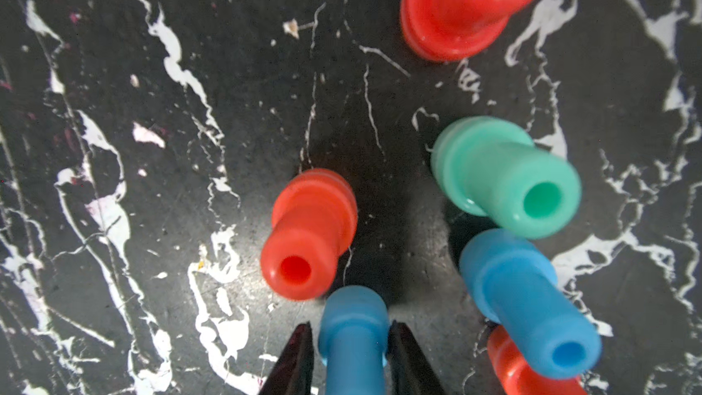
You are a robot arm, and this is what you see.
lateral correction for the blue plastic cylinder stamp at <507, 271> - 0.045 m to the right
